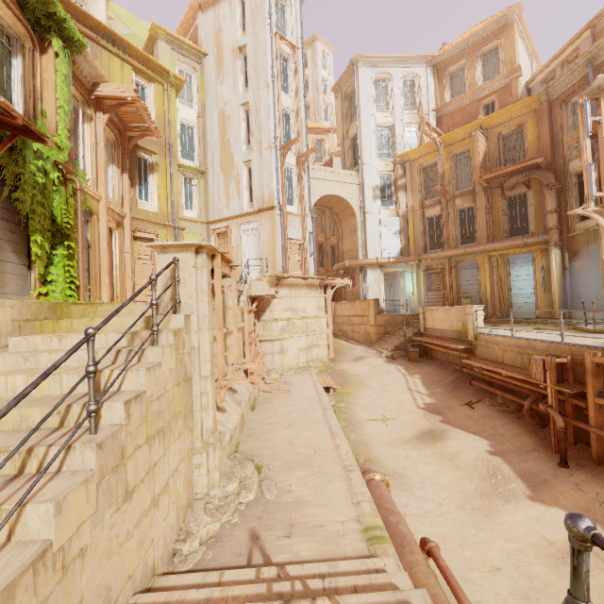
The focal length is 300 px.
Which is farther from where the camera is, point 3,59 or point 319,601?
point 3,59

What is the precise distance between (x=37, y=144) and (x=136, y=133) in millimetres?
7199

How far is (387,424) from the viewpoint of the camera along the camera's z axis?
10.8m

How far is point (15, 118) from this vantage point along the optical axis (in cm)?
608

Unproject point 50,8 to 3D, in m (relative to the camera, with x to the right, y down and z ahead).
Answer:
(-7.22, -8.43, 8.66)

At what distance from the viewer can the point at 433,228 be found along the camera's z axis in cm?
2278

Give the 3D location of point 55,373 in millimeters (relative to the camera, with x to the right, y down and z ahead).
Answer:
(-2906, 839, 3557)

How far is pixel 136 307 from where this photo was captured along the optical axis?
5.46 metres

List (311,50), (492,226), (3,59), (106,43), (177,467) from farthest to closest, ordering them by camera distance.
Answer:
(311,50) > (492,226) > (106,43) > (3,59) > (177,467)

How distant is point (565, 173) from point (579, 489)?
1670 cm

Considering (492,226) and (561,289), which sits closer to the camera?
(561,289)

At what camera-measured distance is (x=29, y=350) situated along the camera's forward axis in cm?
445

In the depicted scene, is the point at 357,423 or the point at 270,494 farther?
the point at 357,423

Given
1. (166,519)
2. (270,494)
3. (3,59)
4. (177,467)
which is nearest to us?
(166,519)

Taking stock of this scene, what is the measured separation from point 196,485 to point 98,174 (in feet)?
40.7

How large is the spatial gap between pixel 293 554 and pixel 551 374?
26.8ft

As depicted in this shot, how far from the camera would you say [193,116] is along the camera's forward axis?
2145 centimetres

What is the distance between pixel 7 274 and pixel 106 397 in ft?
24.0

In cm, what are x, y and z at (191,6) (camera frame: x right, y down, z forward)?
(-804, -2145, 2189)

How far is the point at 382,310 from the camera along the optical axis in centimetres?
2339

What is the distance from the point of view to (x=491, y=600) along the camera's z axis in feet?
16.8

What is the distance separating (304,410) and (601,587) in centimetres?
708

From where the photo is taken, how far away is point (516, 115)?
18359 mm
